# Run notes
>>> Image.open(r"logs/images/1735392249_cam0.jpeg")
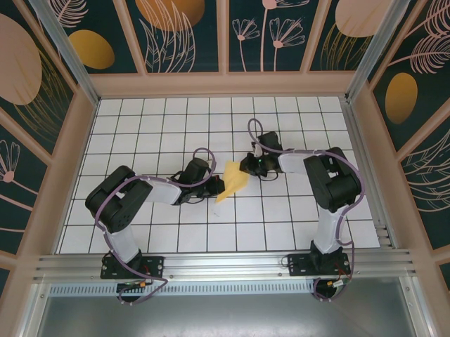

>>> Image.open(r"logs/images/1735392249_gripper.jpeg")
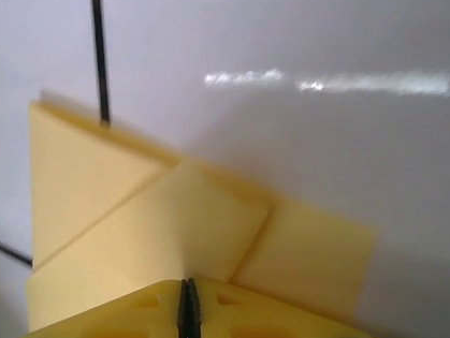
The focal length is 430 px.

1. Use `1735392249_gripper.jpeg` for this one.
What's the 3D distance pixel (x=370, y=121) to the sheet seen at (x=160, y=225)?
51 millimetres
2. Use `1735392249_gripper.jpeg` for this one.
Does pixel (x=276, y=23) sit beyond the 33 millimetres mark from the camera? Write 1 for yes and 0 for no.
1
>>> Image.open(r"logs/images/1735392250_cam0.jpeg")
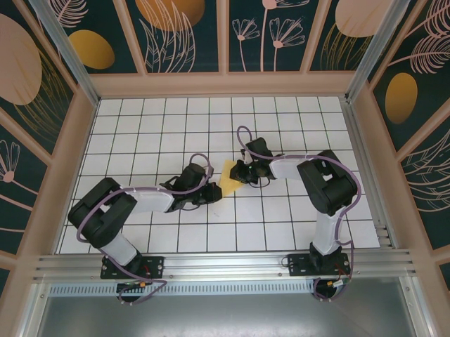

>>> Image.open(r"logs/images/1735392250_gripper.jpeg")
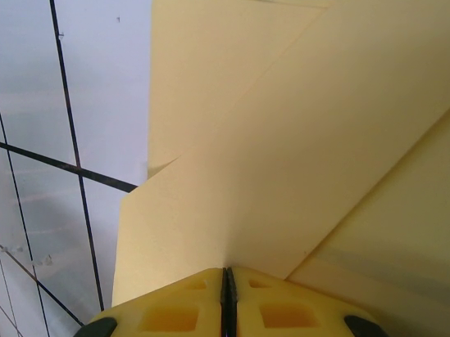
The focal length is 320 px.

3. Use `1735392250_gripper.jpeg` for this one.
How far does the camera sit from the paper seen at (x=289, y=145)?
71 millimetres
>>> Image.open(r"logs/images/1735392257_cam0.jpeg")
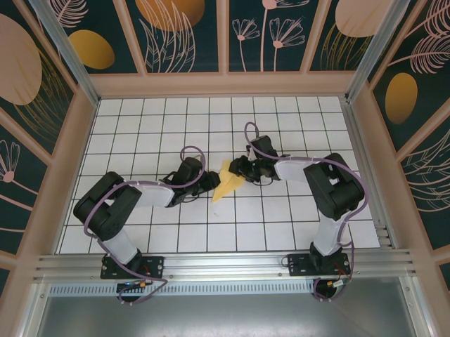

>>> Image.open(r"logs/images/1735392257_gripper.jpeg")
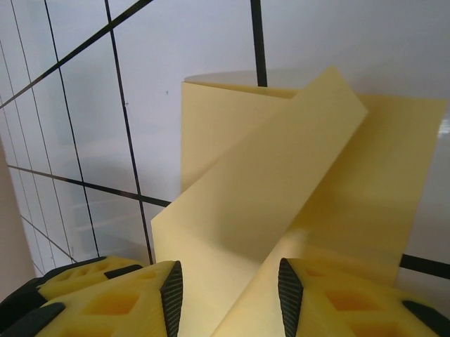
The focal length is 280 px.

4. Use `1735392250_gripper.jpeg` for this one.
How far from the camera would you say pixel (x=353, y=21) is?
57 millimetres
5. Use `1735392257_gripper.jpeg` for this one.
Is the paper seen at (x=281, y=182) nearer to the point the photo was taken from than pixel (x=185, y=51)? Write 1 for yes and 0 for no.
1
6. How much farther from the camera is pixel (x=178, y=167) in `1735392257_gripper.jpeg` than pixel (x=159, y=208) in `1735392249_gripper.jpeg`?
43 millimetres
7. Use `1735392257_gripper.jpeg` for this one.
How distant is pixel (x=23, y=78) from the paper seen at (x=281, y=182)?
346 millimetres
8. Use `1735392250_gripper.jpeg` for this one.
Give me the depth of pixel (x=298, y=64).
65 millimetres
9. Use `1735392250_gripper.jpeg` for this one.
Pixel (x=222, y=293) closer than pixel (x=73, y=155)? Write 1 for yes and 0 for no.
1
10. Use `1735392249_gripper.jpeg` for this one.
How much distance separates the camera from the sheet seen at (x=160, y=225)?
95 millimetres
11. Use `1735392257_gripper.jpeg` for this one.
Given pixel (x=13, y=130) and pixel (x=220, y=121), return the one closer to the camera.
pixel (x=220, y=121)
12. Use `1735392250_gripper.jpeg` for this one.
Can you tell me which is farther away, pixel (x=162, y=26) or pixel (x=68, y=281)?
pixel (x=68, y=281)
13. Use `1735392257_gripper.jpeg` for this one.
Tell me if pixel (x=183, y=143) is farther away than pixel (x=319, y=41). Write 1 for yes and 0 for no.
1
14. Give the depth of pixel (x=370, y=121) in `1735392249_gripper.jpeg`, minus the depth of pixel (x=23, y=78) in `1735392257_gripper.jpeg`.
-242 millimetres
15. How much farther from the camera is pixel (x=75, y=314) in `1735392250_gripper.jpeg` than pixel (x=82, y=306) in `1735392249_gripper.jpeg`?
72 millimetres
